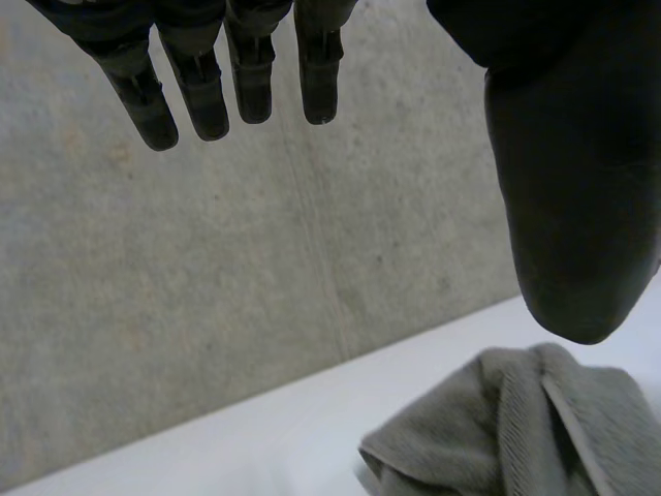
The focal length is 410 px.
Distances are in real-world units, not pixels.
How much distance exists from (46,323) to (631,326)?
838 mm

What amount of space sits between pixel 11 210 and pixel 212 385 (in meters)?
0.367

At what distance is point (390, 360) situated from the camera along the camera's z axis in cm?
65.5

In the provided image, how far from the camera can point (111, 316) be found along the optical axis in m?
0.577

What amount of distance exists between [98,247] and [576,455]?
0.592 metres

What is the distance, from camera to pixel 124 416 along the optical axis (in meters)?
0.587

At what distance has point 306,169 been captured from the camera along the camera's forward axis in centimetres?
65.4

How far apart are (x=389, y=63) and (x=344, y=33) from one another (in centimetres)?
9.1

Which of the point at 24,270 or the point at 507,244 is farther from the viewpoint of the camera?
the point at 507,244

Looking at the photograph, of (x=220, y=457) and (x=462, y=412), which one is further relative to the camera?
(x=220, y=457)

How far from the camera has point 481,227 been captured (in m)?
0.763

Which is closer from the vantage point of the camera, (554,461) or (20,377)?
(554,461)

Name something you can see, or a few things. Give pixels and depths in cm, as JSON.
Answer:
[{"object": "crumpled grey terry towel", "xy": [515, 433], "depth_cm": 26.7}]

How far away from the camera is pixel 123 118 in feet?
1.866

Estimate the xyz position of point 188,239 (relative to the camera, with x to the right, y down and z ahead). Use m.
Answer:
(-0.213, -0.018, 0.604)

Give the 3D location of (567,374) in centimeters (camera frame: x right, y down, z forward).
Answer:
(16.9, 8.8, 28.9)

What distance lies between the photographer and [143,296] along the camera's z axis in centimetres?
58.8

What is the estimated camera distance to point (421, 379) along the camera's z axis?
575 mm
